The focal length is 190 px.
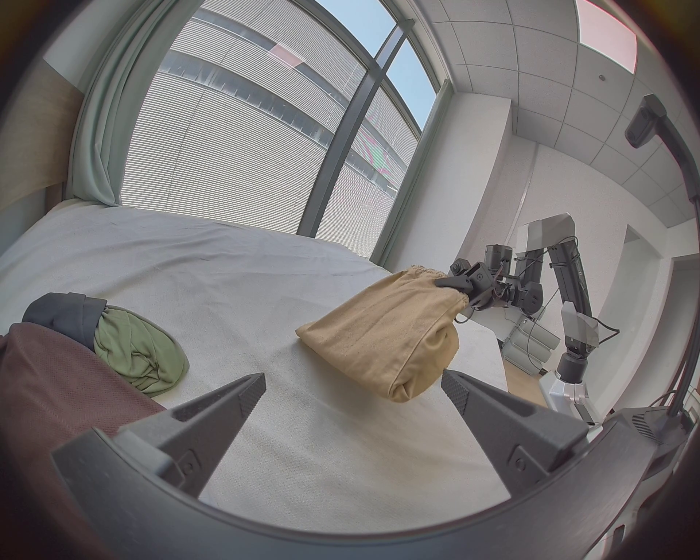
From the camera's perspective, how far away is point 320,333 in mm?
281

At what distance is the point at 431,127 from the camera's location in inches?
68.34

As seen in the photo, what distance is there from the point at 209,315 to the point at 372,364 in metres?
0.297

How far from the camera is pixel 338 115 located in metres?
1.222

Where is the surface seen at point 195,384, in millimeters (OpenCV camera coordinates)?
(-193, 130, 175)

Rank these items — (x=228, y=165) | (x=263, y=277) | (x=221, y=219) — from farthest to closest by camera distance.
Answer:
(x=221, y=219) → (x=228, y=165) → (x=263, y=277)

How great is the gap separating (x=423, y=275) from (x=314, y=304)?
30.6 centimetres

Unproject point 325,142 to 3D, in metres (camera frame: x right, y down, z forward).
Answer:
(-0.193, -1.094, 1.287)

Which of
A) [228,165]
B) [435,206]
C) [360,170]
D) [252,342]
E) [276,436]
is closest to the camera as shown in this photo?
[276,436]

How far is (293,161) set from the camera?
1197mm

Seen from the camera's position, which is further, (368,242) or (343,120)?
(368,242)

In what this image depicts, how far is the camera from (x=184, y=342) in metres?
0.216

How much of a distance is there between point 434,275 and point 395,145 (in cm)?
206.1

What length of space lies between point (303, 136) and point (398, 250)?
1.554m

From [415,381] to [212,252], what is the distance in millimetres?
641

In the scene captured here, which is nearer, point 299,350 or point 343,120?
point 299,350

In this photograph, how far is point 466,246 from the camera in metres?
2.032

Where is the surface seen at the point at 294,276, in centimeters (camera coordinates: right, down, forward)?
(-18.3, -1.5, 61.7)

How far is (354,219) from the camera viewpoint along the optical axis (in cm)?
181.8

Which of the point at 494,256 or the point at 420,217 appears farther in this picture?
the point at 420,217

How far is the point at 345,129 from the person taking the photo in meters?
1.258

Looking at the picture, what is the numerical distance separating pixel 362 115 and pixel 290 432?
1.840 meters

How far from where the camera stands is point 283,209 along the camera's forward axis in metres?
1.341
